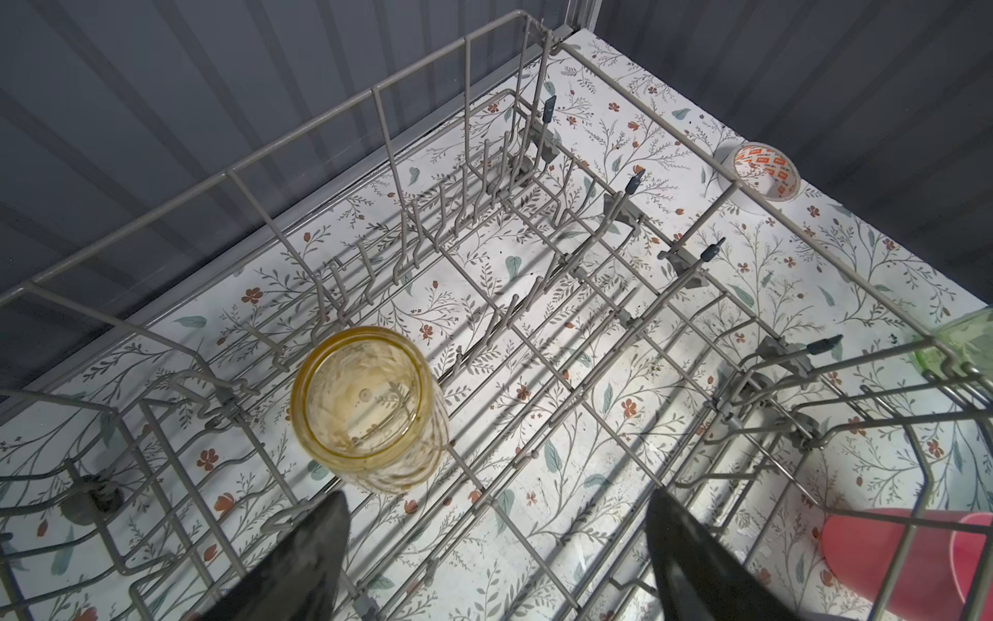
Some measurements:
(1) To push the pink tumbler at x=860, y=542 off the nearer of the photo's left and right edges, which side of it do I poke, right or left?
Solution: Left
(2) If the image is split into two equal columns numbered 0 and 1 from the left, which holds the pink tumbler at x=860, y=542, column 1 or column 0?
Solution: Column 1
